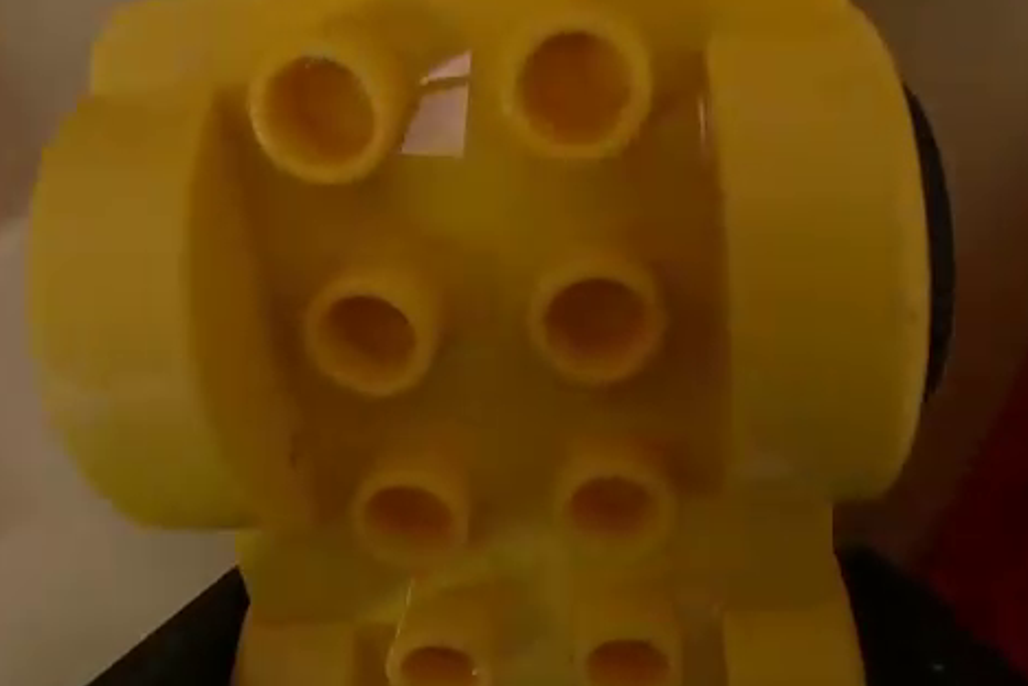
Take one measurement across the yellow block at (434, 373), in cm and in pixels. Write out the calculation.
Real span ≈ 5.6 cm
Edge pixels: (45, 373), (925, 373)
Apparent span = 925 - 45 = 880 px
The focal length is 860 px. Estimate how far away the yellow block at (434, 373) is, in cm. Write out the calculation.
Depth = focal length * real span / apparent span = 860 * 5.6 / 880 = 5.5 cm
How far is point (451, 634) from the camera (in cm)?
7.1
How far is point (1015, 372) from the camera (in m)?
0.088
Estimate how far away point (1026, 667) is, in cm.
7.5
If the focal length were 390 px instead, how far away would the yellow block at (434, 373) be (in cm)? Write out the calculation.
Depth = focal length * real span / apparent span = 390 * 5.6 / 880 = 2.5 cm
